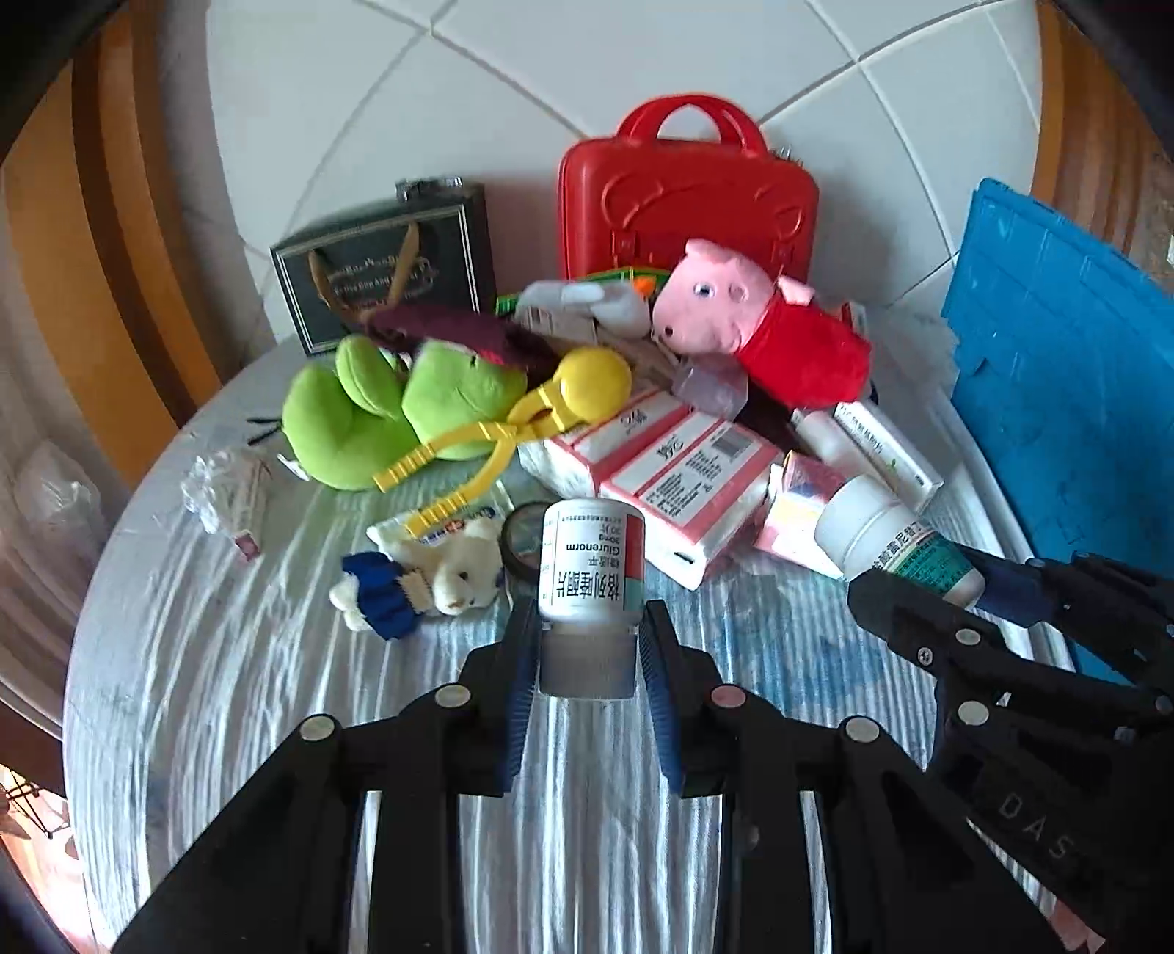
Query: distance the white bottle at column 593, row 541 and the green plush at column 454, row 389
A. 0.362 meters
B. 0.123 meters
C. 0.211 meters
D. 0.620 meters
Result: C
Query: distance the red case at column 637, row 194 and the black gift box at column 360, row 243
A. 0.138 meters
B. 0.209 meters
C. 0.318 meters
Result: C
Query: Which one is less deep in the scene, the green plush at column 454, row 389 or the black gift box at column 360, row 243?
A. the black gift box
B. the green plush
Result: B
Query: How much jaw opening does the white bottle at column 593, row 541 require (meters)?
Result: 0.026 meters.
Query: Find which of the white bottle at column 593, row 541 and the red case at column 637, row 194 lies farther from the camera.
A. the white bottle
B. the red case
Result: B
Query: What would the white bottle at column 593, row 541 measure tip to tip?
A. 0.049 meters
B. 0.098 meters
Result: A
